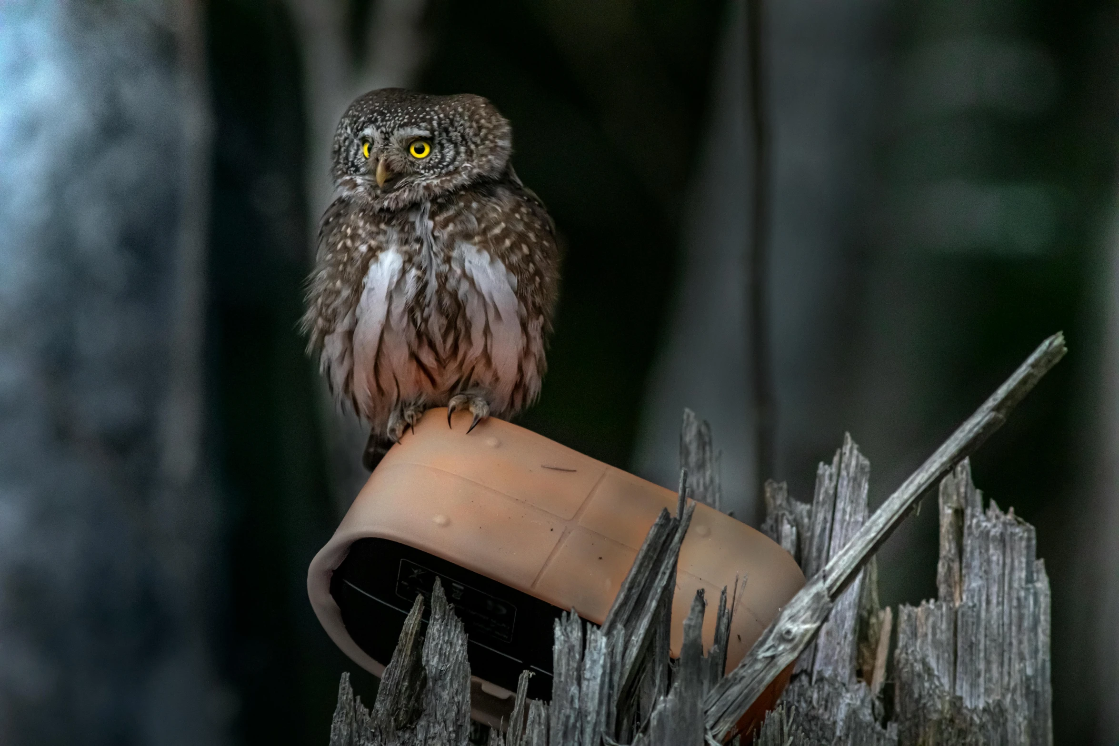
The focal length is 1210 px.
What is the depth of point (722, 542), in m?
0.459
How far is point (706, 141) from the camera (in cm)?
58.4
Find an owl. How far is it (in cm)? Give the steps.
Pixel: (429, 266)
Edges: (425, 95), (449, 424)
Apparent size = sqrt((449 - 425)**2 + (424 - 95)**2) = 330 px
True size ~ 14.5 cm
Depth = focal length * true size / apparent size = 1210 * 14.5 / 330 = 53.2 cm
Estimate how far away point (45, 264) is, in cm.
46.7
